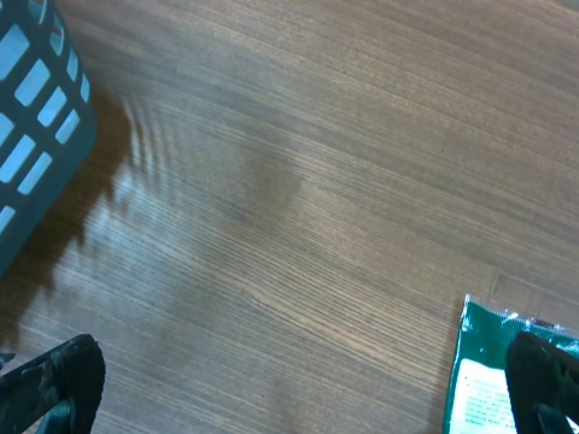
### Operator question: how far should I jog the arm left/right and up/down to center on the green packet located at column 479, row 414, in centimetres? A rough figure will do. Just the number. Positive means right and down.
+11, +16

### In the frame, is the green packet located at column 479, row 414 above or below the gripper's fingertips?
Below

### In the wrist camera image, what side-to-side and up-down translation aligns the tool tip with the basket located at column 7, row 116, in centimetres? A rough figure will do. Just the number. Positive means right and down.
-14, -3

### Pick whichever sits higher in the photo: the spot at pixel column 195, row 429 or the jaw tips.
The jaw tips

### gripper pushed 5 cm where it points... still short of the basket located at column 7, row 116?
Yes

